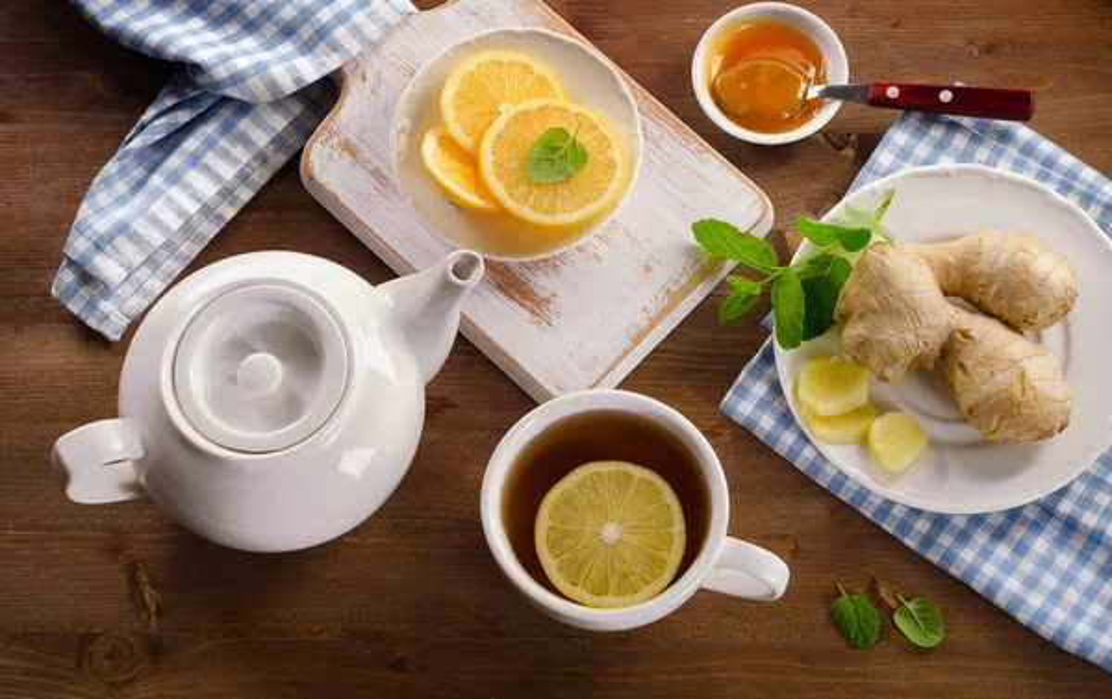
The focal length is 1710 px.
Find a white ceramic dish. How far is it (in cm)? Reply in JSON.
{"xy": [503, 227], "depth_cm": 81.3}
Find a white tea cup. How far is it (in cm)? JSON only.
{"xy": [712, 547], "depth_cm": 70.8}
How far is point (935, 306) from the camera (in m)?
0.782
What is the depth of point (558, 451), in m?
0.749
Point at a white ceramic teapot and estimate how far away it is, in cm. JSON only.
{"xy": [271, 399], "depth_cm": 68.1}
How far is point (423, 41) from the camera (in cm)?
83.9
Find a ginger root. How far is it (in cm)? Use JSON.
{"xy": [962, 338], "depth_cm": 78.6}
